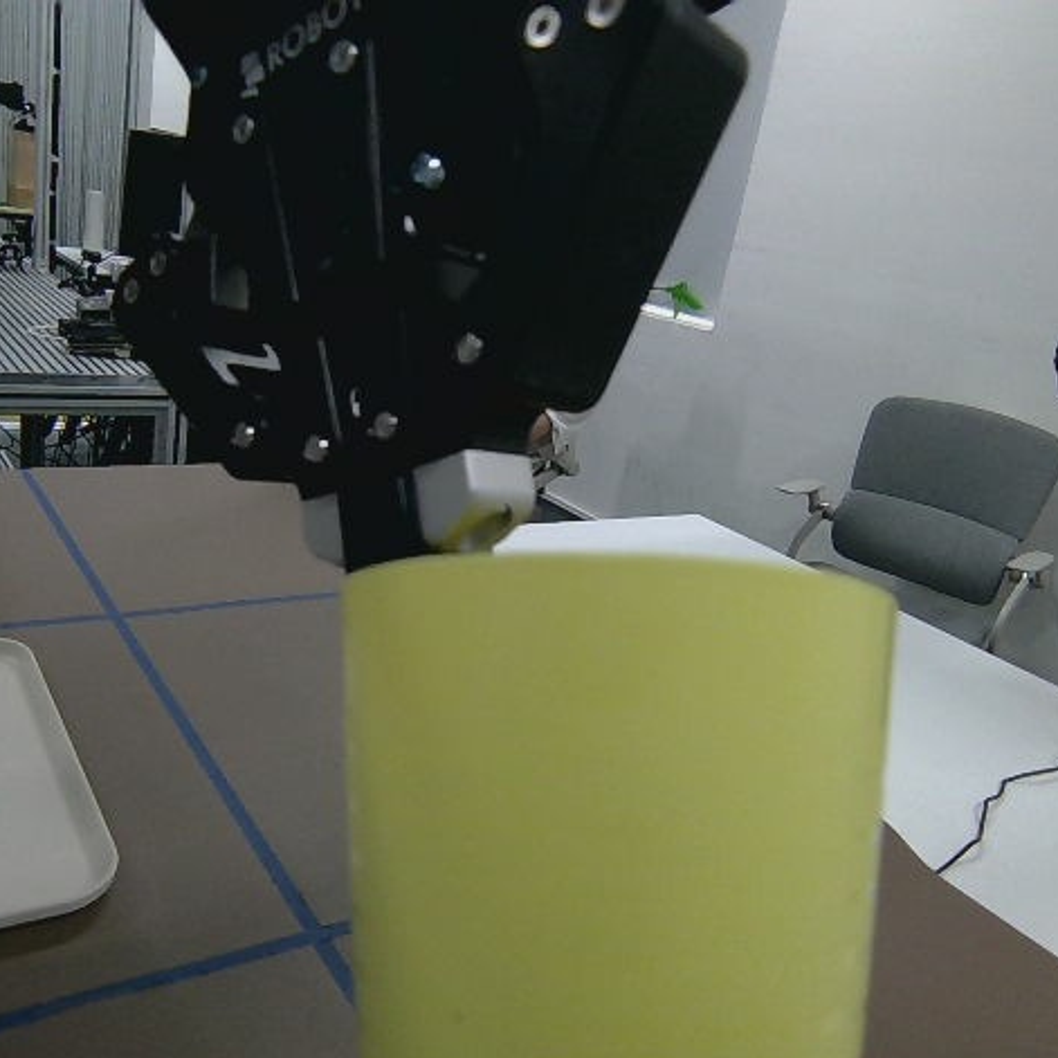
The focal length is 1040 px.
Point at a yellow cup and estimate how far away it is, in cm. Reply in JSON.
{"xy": [616, 812], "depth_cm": 11.6}
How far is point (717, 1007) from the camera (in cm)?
11.9
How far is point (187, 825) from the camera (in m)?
0.617
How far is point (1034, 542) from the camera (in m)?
2.427
